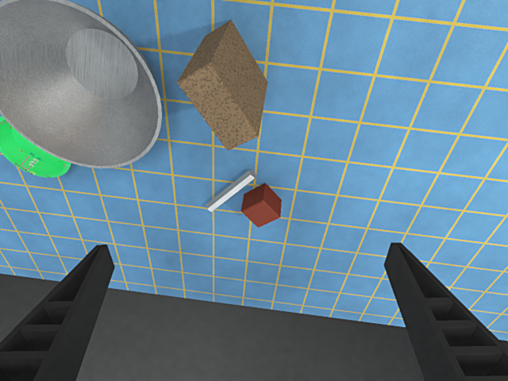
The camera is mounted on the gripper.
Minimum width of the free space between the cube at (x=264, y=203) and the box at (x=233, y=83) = 8 cm
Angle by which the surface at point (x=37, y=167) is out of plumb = 30 deg
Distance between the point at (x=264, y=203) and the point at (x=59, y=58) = 17 cm
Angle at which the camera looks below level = 48 deg
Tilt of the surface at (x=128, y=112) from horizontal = 54 deg
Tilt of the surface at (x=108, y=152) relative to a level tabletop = 62 deg
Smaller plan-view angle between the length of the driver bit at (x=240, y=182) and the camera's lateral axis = 47 deg
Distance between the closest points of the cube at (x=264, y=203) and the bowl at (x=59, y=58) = 9 cm
